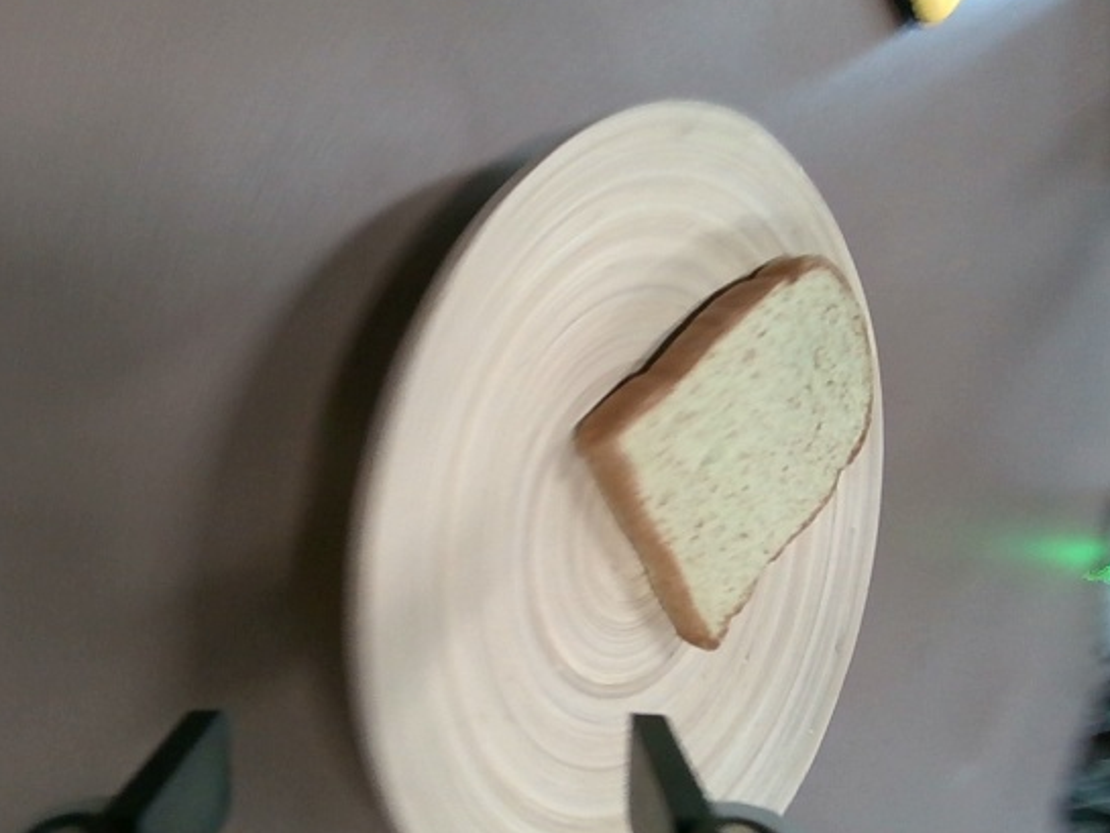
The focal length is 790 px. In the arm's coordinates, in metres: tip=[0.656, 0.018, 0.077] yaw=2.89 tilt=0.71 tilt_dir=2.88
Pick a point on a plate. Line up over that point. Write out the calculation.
Plate: pixel (514, 636)
Going straight down, the gripper lands at: (254, 670)
Gap right in the image ≈ 0.089 m
Gap up in the image ≈ -0.006 m, after correcting for the viewing angle (in raw pixels, the point is above the landing spot)
Image right, in the arm's axes = (cos(yaw), sin(yaw)) = (cos(2.89), sin(2.89)) = (-0.969, 0.249)
Image up, in the arm's axes = (-sin(yaw), cos(yaw)) = (-0.249, -0.969)
Move = gap right × image right + gap up × image up = 0.089 × (-0.969, 0.249) + (-0.006) × (-0.249, -0.969) = (-0.085, 0.028) m
Target = tip + move = (0.656, 0.018) + (-0.085, 0.028) = (0.571, 0.046) m
Length of the move = √((-0.085)² + 0.028²) = 0.089 m
Already lined up (within 0.02 m)? 0.089 ≥ 0.02, so no
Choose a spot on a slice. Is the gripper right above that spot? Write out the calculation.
Slice: pixel (722, 447)
Going straight down, the gripper lands at: (254, 670)
Gap right in the image ≈ 0.182 m
Gap up in the image ≈ 0.055 m
Image right, in the arm's axes = (cos(yaw), sin(yaw)) = (cos(2.89), sin(2.89)) = (-0.969, 0.249)
Image up, in the arm's axes = (-sin(yaw), cos(yaw)) = (-0.249, -0.969)
Move = gap right × image right + gap up × image up = 0.182 × (-0.969, 0.249) + 0.055 × (-0.249, -0.969) = (-0.190, -0.008) m
Target = tip + move = (0.656, 0.018) + (-0.190, -0.008) = (0.466, 0.010) m
Length of the move = √((-0.190)² + (-0.008)²) = 0.190 m
Lined up (within 0.02 m)? 0.190 ≥ 0.02, so no
